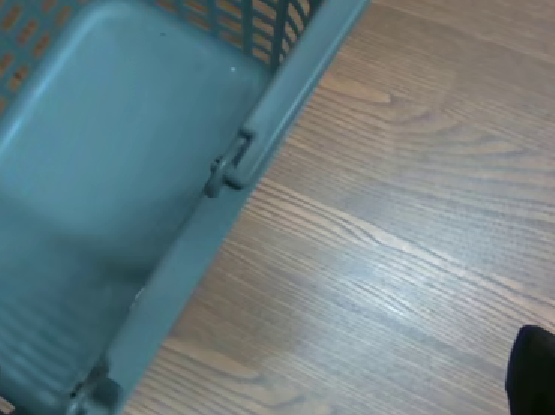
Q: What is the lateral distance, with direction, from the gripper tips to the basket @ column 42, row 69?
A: Left: 19.5 centimetres
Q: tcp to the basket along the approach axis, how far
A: Approximately 39.7 centimetres
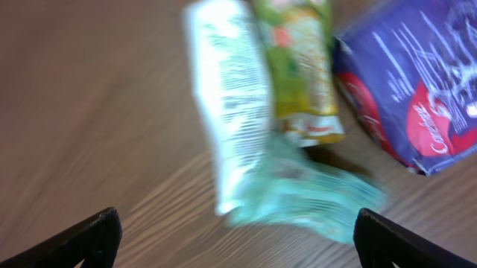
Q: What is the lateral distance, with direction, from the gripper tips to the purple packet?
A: Right: 12.0 centimetres
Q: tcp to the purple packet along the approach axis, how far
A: Approximately 10.5 centimetres
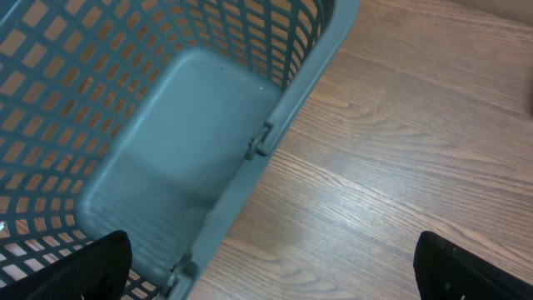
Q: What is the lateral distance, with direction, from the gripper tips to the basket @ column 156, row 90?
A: Left: 19.4 centimetres
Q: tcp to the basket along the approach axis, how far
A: Approximately 39.4 centimetres
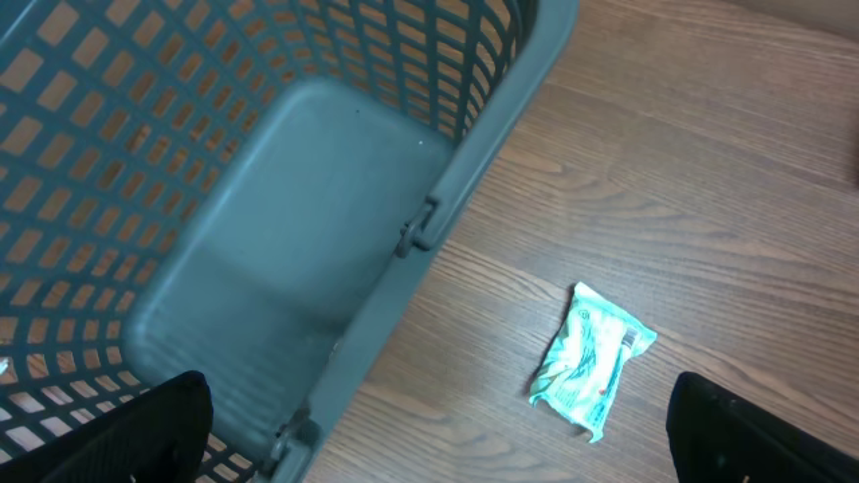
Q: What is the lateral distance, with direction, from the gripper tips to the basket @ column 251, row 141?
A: Left: 19.4 centimetres
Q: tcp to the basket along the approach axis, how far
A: Approximately 39.6 centimetres
